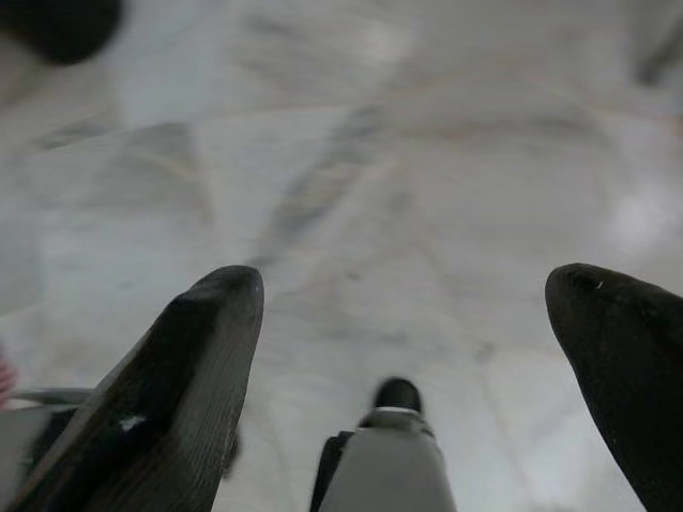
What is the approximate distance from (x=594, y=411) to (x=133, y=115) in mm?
910

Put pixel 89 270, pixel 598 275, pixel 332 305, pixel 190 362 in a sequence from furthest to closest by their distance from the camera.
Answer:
pixel 89 270, pixel 332 305, pixel 598 275, pixel 190 362

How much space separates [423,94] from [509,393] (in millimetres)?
526

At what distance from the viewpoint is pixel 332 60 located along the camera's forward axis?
2.594ft

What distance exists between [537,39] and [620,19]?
15.7 centimetres

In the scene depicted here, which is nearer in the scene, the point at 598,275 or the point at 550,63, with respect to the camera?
the point at 598,275

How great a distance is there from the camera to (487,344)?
60.0 centimetres

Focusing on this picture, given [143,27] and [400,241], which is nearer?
[400,241]

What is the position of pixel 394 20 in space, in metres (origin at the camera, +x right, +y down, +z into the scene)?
(0.098, -0.438, 0.805)

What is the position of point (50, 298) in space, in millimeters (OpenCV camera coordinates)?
(-536, 78, 801)

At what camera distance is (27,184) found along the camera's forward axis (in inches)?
33.24

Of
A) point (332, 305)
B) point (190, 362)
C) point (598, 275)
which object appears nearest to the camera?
point (190, 362)

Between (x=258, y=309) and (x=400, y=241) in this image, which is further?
(x=400, y=241)

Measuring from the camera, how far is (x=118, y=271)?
0.788 m

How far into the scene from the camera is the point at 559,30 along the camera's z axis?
0.824 m

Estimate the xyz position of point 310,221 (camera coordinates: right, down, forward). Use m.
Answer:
(-0.050, -0.057, 0.711)

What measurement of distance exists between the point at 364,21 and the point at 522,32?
0.306 metres

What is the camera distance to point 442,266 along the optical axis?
64.0 centimetres

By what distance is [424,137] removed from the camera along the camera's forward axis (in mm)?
767

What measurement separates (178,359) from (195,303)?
0.013 metres

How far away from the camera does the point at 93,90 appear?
0.843 meters

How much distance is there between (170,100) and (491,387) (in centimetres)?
73.7

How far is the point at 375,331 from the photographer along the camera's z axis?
0.633 meters
